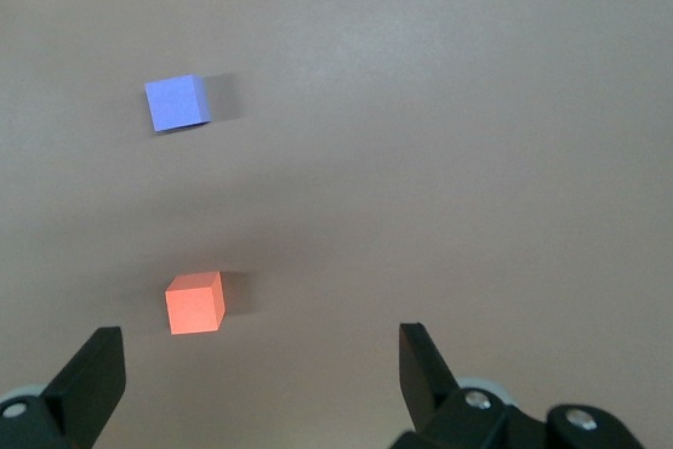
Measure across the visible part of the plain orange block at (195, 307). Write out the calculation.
Physical size: about 7.6 cm
Edge pixels: (191, 275), (199, 331)
Size in pixels = sqrt((199 - 191)^2 + (331 - 275)^2) = 57 px
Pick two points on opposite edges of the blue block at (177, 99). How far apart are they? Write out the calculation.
Physical size: about 6.0 cm
Edge pixels: (173, 77), (182, 126)
Size in pixels = sqrt((182 - 173)^2 + (126 - 77)^2) = 50 px
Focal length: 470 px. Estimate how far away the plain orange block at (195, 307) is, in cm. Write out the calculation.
Depth = focal length * physical size / size in pixels = 470 * 7.6 / 57 = 62.7 cm
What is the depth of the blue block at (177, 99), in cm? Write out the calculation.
Depth = focal length * physical size / size in pixels = 470 * 6.0 / 50 = 56.4 cm
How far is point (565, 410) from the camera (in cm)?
9.7
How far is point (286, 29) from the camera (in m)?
0.618
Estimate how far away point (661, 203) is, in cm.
63.6
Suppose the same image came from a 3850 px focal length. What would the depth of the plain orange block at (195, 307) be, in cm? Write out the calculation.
Depth = focal length * physical size / size in pixels = 3850 * 7.6 / 57 = 513.3 cm
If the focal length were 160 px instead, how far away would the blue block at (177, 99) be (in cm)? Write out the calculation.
Depth = focal length * physical size / size in pixels = 160 * 6.0 / 50 = 19.2 cm
